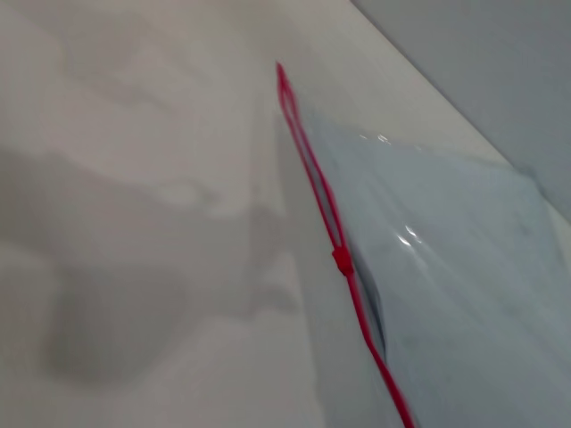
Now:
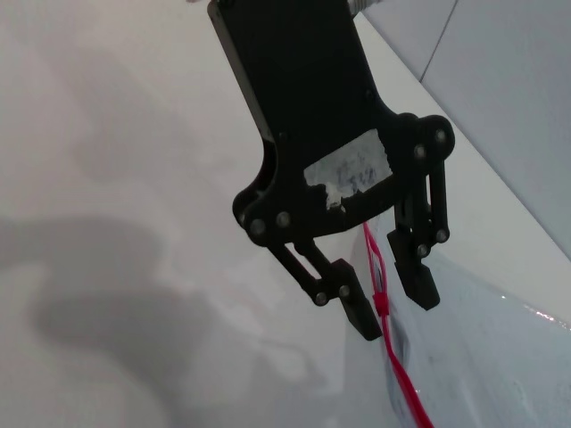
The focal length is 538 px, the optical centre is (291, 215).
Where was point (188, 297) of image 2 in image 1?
[63, 200]
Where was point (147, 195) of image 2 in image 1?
[3, 94]
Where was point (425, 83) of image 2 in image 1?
out of view
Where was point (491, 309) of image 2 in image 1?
[403, 184]
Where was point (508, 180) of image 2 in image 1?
[415, 59]
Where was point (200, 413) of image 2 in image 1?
[85, 319]
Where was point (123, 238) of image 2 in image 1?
out of view
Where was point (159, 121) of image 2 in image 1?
[13, 14]
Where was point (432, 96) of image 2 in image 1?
out of view
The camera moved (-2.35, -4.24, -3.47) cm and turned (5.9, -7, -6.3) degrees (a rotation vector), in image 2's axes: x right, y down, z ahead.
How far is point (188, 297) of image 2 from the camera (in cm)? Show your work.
Match in image 1: (63, 200)
Lens distortion: small
Corrected for the turn = (63, 200) rotated by (-5.9, 7, 6.3) degrees = (137, 234)
Shift in y = 234 − 297 = -63 px
Pixels from centre = 234 − 215 = 19 px
Depth = (focal length × move down − pixels from centre × move ahead) / shift = (538 × (-4.24) − 19 × (-3.47)) / (-63) = (-2281.12 − (-65.93)) / (-63) = -2215.19 / (-63) = 35.2 cm
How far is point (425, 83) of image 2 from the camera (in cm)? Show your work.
Match in image 1: out of view, so can't triangulate
Depth ≈ 63.7 cm
